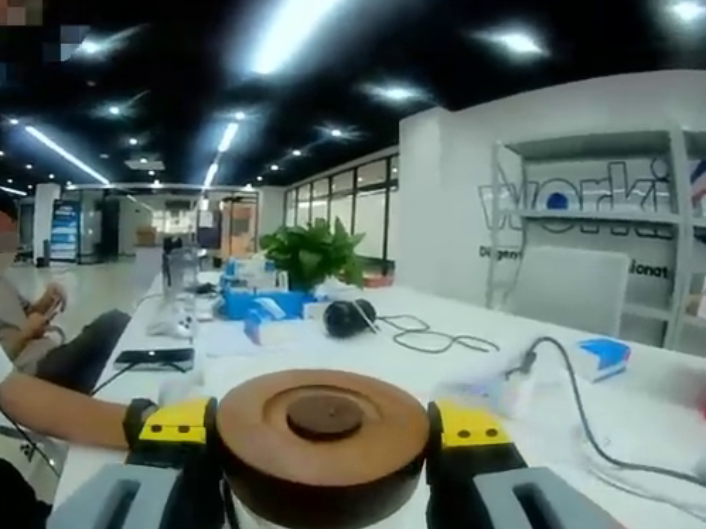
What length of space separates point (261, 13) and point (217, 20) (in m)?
0.380

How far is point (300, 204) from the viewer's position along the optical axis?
19.771ft

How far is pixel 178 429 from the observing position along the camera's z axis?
7.3cm

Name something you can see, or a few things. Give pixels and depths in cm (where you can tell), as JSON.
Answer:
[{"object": "seated person", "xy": [2, 309]}, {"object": "potted plant", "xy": [314, 252], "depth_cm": 93.2}, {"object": "brown lid", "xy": [323, 439], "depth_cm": 8.3}]

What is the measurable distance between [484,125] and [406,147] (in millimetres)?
1071

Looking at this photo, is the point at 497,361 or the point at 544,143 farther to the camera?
the point at 544,143

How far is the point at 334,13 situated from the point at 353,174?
12.481 feet

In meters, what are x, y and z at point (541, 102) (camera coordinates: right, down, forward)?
(1.840, -1.535, 2.148)

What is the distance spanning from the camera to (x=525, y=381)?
1.158 ft

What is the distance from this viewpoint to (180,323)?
23.79 inches

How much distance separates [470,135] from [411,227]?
4.292 feet

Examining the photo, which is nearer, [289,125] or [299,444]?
[299,444]

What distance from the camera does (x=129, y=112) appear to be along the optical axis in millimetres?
2794

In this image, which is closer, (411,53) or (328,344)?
(328,344)

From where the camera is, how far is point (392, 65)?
8.058 feet

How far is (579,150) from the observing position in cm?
174.3

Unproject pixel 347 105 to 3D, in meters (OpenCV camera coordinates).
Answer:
(-0.046, -1.982, 3.359)

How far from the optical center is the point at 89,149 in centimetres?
344.4
